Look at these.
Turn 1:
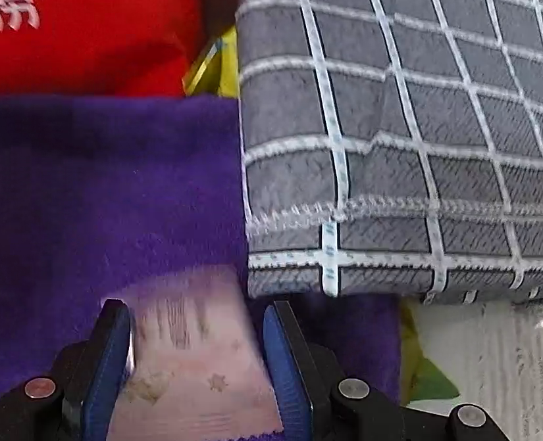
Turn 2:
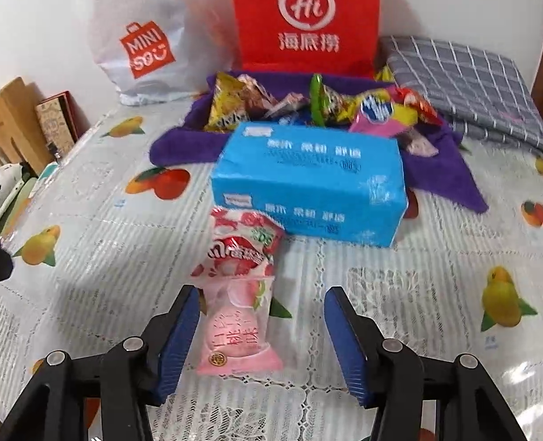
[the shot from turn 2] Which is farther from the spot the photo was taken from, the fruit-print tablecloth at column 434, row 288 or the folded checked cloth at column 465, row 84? folded checked cloth
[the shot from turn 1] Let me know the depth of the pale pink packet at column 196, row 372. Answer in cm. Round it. 14
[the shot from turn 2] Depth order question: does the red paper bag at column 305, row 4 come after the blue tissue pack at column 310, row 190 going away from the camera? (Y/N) Y
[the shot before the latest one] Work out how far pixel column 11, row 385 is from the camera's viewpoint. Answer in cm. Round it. 14
